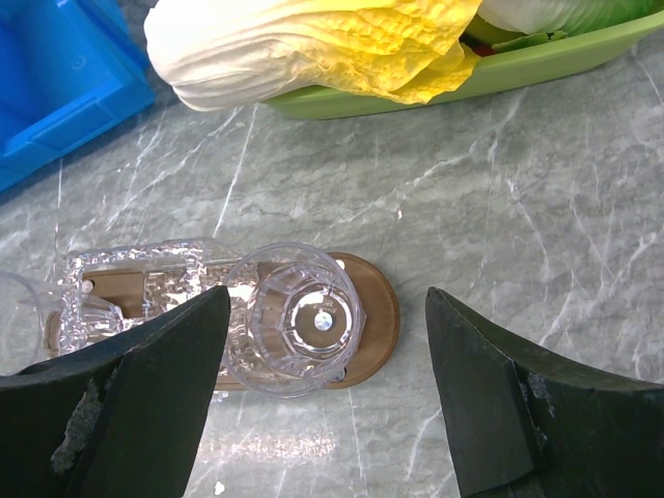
[request] Please tell me the depth of the spot at (248, 181) as seen from the camera. I need it in m.
[reply] about 0.37 m
[request] What's the camera depth reading for the spot at (525, 414) in m?
[reply] about 0.07 m
[request] Guess how far the spot at (431, 310) is from the lens. I need it in m.
[reply] about 0.14 m
[request] I'd like the distance from the camera to the spot at (62, 218). I need it in m.
[reply] about 0.40 m
